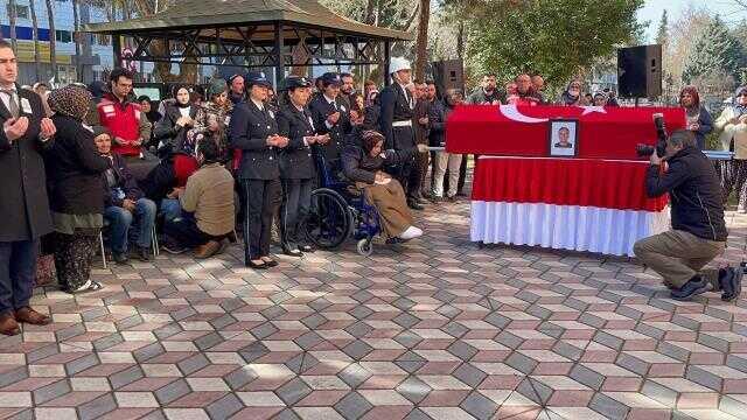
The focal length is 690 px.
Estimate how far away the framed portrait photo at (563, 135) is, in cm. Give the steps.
Endpoints: (563, 119), (563, 157)
Actual span ≈ 35.5 cm
Span in pixels = 157 − 119 = 38 px
Depth = focal length × actual span ÷ span in pixels = 690 × 35.5 ÷ 38 = 644.6 cm
